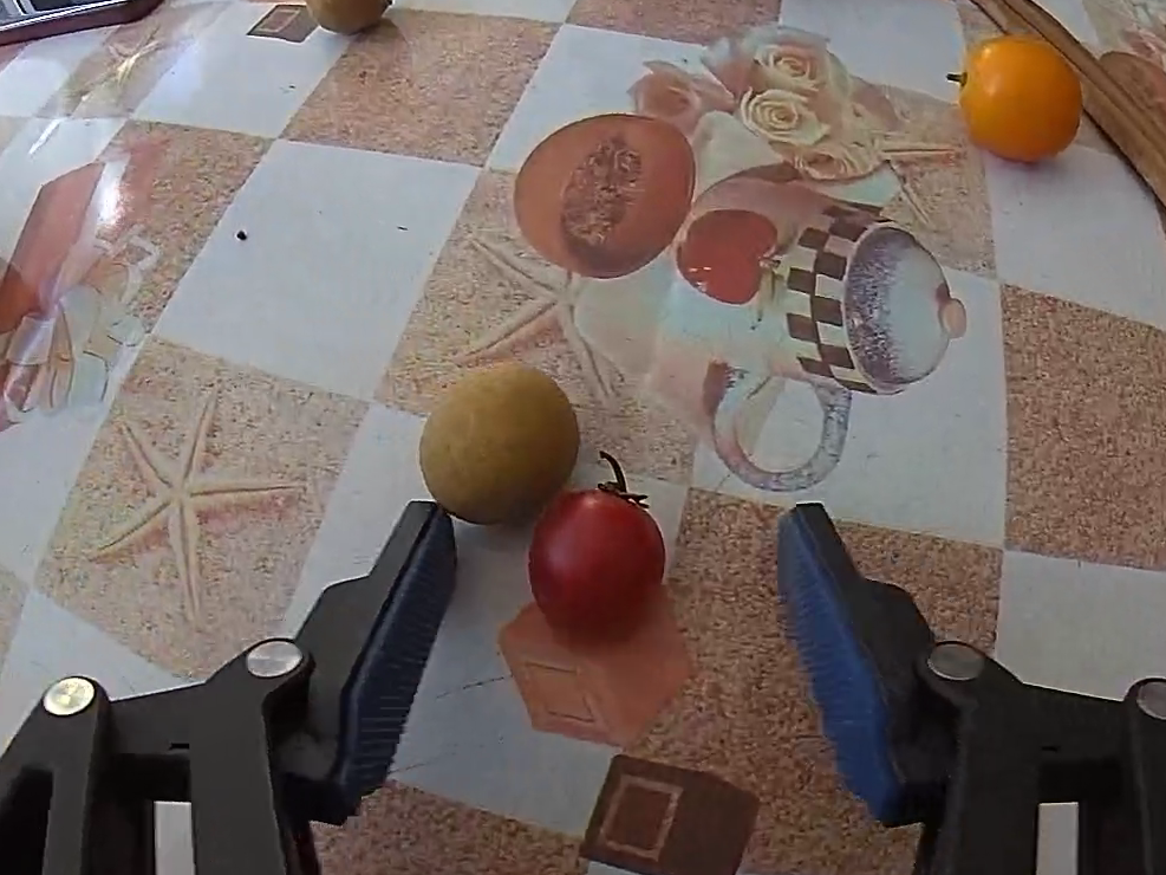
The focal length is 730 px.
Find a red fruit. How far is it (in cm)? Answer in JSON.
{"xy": [722, 257], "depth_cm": 15.9}
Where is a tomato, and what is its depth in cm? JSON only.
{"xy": [597, 550], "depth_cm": 10.7}
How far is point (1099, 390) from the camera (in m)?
0.14
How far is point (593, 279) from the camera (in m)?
0.15
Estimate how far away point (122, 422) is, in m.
0.13
